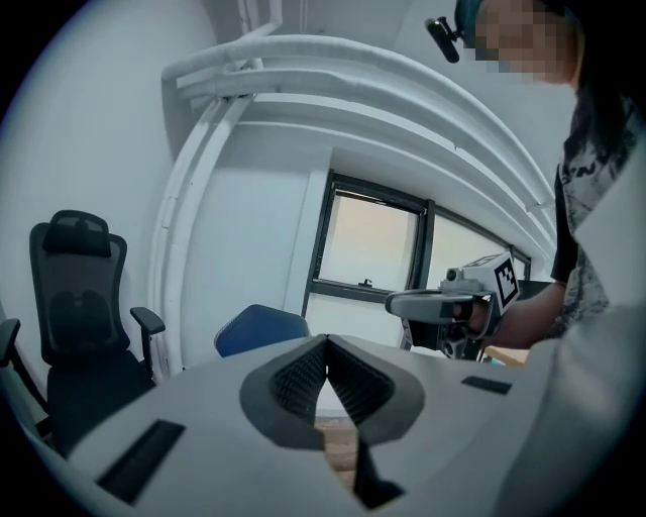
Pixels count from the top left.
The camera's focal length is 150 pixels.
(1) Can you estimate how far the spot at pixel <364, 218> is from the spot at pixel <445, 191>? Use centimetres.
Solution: 70.0
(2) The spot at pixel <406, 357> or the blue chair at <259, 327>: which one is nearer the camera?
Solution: spot at pixel <406, 357>
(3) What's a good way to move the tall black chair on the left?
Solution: Hold its backrest and push gently.
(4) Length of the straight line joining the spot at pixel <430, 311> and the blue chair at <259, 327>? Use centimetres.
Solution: 64.6
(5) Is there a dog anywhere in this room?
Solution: No, there's no dog in view.
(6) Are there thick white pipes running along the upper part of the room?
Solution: Yes, several white pipes.
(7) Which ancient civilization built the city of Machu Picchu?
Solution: Machu Picchu was built by the Inca in the 15th century.
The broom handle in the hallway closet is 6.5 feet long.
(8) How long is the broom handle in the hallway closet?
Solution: 6.5 feet
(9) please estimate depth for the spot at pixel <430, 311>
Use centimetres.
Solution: 15.2
